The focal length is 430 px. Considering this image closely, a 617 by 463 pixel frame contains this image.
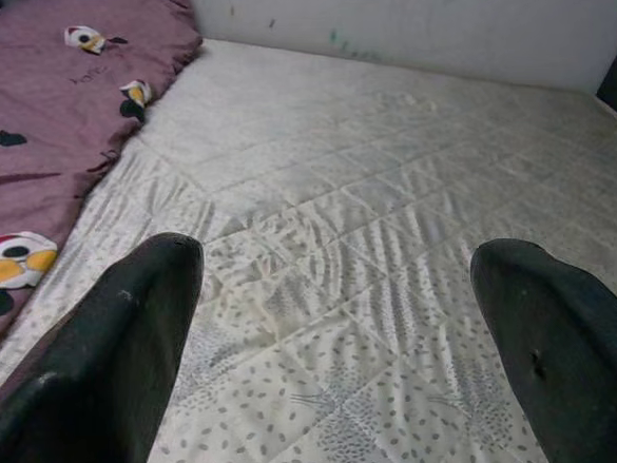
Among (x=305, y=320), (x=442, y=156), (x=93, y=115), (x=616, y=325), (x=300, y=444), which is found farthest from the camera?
(x=442, y=156)

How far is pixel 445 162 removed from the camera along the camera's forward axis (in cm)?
86.2

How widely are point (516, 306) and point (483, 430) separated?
1.358 ft

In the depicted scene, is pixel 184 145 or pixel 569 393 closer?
pixel 569 393

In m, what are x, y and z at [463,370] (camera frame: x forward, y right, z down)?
(0.479, 0.174, 0.156)

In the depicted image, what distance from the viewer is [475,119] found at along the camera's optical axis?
41.61 inches

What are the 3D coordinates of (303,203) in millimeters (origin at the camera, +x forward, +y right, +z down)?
(692, -8, -45)

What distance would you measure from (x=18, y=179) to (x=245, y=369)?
43.9cm

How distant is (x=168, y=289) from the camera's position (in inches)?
3.22

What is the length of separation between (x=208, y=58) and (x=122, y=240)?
2.407 feet

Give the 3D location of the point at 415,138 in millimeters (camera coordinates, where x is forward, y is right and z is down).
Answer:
(931, 232, -201)

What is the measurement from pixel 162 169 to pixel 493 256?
69.4 centimetres

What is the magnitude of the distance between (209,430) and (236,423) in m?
0.025

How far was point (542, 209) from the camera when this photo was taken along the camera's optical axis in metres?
0.776

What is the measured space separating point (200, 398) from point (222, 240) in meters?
0.232

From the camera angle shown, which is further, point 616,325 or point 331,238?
point 331,238

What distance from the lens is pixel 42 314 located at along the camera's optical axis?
47.5 centimetres

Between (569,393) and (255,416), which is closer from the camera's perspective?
(569,393)

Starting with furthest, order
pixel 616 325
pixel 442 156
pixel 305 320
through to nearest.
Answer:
1. pixel 442 156
2. pixel 305 320
3. pixel 616 325

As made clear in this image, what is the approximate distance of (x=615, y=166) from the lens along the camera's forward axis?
95.9 cm

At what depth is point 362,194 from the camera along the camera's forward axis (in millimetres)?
733

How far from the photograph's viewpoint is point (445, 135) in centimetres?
96.1

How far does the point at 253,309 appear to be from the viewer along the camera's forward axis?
51.2cm
